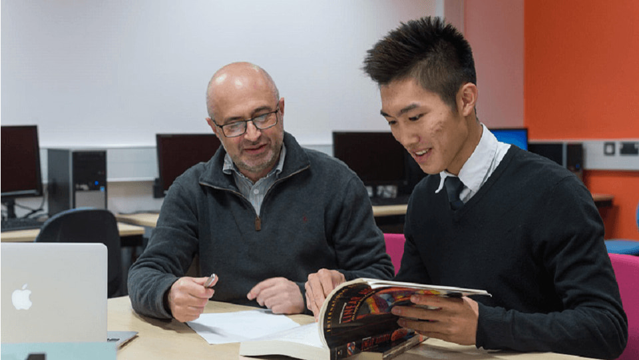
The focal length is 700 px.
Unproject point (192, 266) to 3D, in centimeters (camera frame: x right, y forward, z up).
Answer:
(-37, 204, -25)

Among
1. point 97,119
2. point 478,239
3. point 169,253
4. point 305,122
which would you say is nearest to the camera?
point 478,239

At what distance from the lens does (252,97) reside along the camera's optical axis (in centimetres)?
190

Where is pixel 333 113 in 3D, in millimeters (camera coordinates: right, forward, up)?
(101, 5164, 492)

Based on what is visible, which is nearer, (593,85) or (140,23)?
(140,23)

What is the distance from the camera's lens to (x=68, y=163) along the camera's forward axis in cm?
384

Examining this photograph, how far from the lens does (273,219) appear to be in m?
1.94

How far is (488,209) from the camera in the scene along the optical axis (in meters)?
1.44

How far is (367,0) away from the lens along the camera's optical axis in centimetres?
530

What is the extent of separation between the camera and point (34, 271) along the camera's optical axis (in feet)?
3.82

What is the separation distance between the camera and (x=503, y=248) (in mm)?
1407

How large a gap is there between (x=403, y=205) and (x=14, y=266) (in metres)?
3.70

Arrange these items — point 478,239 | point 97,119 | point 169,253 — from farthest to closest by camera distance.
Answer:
point 97,119 → point 169,253 → point 478,239

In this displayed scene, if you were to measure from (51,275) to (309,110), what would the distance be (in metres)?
3.95

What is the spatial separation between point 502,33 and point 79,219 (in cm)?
392

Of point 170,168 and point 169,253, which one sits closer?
point 169,253

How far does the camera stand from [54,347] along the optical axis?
108 cm

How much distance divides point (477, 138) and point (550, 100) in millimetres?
4499

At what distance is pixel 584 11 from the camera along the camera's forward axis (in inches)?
209

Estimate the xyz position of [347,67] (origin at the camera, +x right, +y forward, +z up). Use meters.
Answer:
(0.21, 5.21, 0.84)

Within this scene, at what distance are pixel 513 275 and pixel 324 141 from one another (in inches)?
149

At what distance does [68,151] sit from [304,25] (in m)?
1.98

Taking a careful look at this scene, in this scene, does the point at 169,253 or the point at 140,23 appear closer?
the point at 169,253
